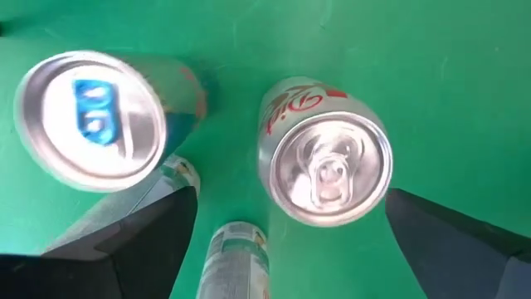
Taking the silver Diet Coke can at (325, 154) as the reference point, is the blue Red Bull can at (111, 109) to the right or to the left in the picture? left
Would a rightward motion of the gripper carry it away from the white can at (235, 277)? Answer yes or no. Yes
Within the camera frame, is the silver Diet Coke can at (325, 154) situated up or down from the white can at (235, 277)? up
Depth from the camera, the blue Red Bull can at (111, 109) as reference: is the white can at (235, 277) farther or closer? farther
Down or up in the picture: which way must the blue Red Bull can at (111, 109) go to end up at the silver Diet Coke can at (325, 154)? down
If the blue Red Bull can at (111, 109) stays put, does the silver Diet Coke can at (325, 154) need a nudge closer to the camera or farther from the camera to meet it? closer
